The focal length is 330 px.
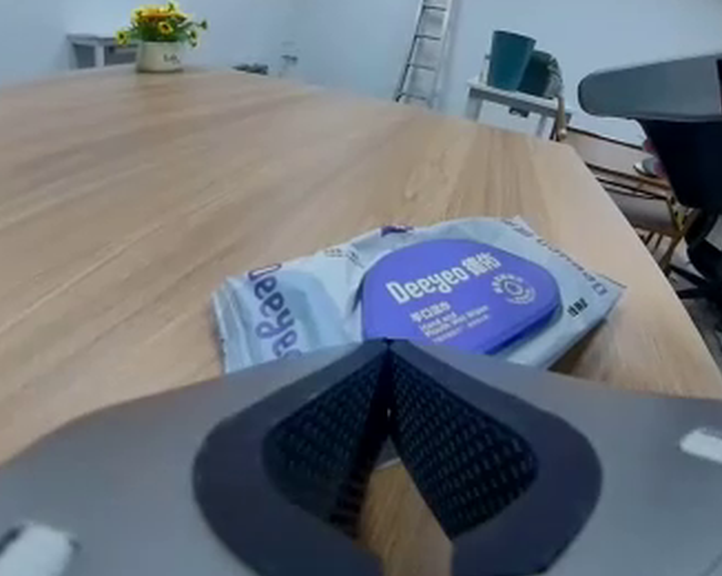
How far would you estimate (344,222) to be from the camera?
0.25 meters

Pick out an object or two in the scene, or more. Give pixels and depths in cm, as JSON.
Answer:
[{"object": "ladder", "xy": [430, 32], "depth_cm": 293.8}, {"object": "pack", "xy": [430, 291], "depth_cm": 15.4}]

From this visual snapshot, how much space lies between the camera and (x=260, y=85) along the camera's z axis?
638mm

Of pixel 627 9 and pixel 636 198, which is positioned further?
pixel 627 9

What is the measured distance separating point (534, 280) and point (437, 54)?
3.93 m

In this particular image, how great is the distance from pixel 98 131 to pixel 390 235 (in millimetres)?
386

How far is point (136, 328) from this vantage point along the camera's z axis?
150 mm

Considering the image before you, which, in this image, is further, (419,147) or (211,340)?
(419,147)

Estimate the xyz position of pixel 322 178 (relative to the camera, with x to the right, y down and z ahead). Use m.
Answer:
(-0.038, -0.102, 0.303)

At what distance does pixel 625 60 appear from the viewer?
92.89 inches

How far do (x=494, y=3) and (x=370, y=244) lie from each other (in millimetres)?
4033

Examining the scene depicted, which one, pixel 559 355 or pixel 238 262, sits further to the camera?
pixel 238 262

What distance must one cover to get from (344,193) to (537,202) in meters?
0.21

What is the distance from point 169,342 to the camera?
0.490 ft

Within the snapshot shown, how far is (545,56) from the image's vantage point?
1.28m

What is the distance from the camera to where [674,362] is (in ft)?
0.54

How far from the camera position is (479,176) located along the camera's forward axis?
1.187 ft

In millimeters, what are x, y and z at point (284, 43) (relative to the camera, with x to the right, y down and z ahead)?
(-1065, -3059, 3457)
